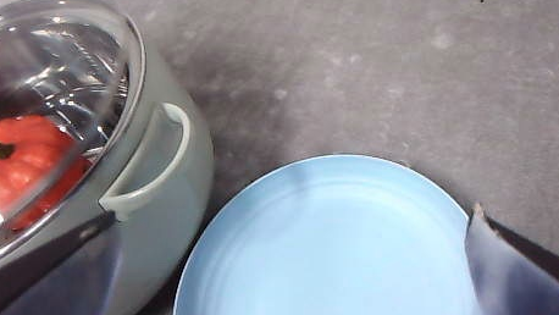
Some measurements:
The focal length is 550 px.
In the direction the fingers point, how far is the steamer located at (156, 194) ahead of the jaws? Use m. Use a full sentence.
The remaining forward travel before the fingers are even with the steamer located at (156, 194) is 0.147 m.
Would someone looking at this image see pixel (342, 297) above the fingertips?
No.
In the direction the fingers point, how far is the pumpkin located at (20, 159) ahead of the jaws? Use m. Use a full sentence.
The remaining forward travel before the fingers are even with the pumpkin located at (20, 159) is 0.212 m.
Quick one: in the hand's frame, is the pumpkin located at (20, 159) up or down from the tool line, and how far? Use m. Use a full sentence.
The gripper's vertical error to the pumpkin located at (20, 159), expressed in its own frame, is 0.083 m down.
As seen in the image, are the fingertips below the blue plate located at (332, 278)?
No.
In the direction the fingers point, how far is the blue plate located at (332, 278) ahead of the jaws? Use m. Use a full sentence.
The remaining forward travel before the fingers are even with the blue plate located at (332, 278) is 0.184 m.
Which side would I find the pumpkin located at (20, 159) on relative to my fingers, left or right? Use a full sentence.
The side of the gripper that the pumpkin located at (20, 159) is on is the left.
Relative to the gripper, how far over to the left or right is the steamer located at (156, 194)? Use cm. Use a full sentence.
Lining my fingers up with the steamer located at (156, 194) takes a sideways move of 7.4 cm left.
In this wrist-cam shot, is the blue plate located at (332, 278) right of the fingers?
yes
